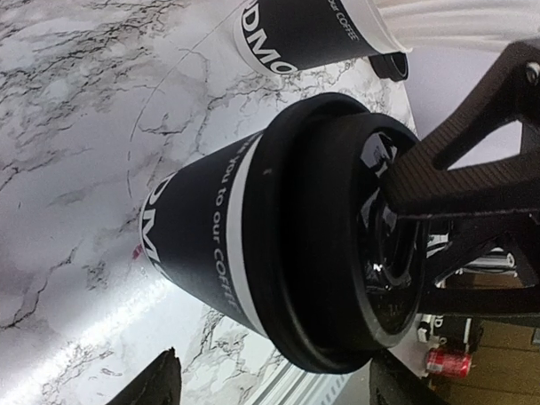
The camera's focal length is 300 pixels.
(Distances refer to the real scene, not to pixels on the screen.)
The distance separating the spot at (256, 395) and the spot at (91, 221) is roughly 7.0 in.
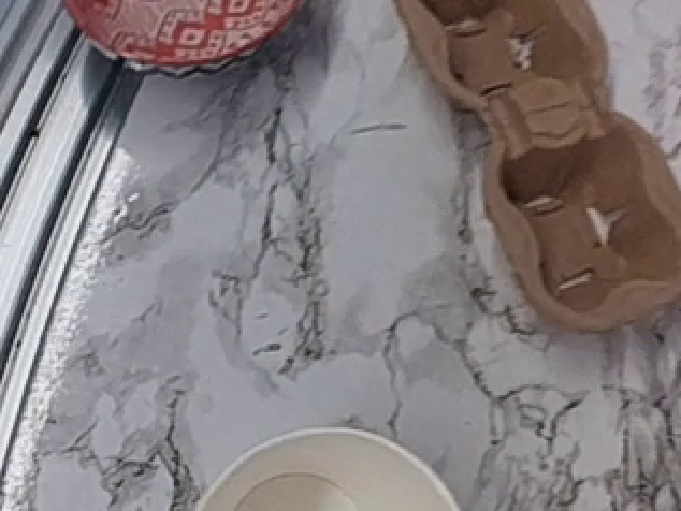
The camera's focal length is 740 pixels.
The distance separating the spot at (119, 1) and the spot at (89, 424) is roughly 8.1 in.
